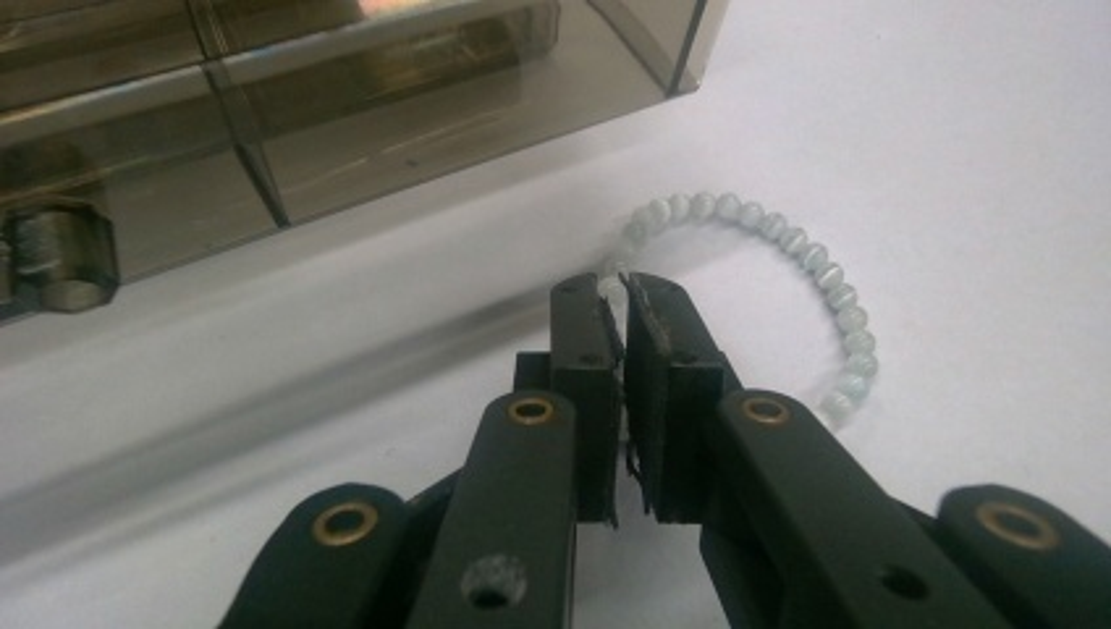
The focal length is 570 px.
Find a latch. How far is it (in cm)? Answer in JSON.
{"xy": [53, 247], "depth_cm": 6.5}
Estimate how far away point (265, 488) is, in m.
0.100
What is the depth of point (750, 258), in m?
0.130
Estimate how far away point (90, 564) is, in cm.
9.3
